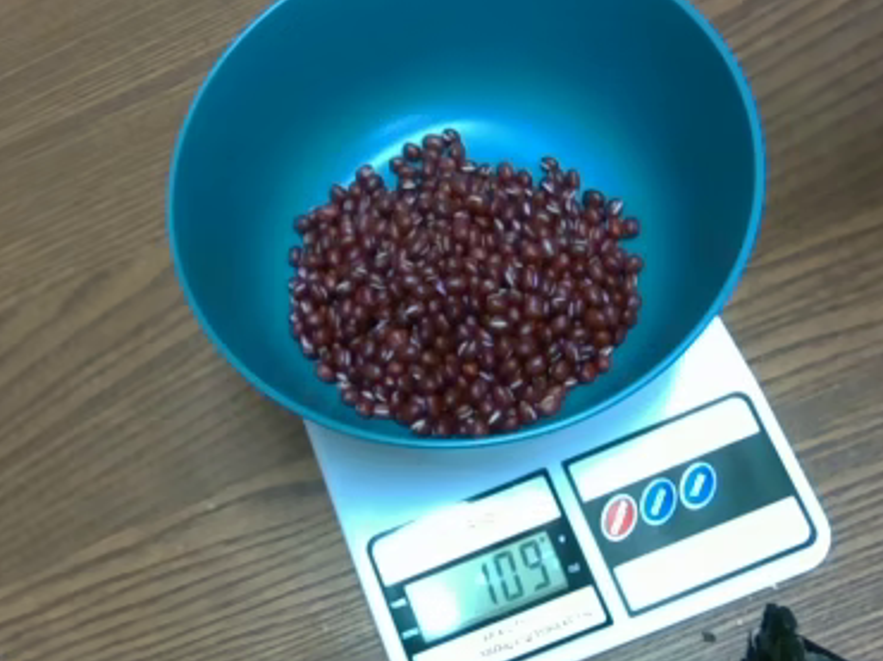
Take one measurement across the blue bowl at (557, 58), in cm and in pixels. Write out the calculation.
Real size ≈ 16.6 cm
Opposite edges: (168, 205), (762, 205)
Size in the image = 762 - 168 = 594 px
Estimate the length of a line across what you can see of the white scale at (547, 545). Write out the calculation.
Real size ≈ 15.2 cm
Opposite edges: (360, 575), (776, 422)
Size in the image = √((776 - 360)² + (575 - 422)²) = 443 px
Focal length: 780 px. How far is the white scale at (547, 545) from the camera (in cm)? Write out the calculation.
Distance = focal length · real size / size in the image = 780 · 15.2 / 443 = 26.8 cm
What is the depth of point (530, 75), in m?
0.277
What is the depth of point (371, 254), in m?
0.272
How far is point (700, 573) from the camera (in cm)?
25.6
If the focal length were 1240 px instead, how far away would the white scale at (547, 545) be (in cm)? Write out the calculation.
Distance = focal length · real size / size in the image = 1240 · 15.2 / 443 = 42.5 cm
